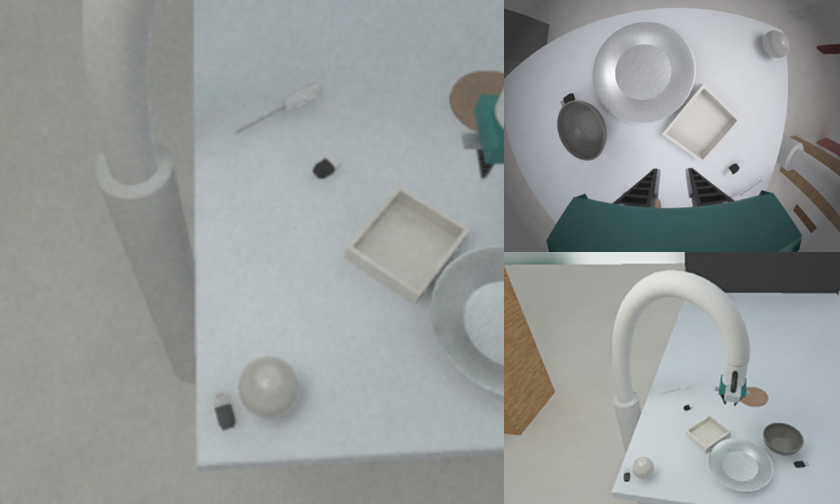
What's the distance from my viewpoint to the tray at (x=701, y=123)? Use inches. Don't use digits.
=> Nine inches
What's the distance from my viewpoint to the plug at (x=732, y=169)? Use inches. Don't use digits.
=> Ten inches
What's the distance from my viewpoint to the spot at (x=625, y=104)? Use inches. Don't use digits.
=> Eight inches
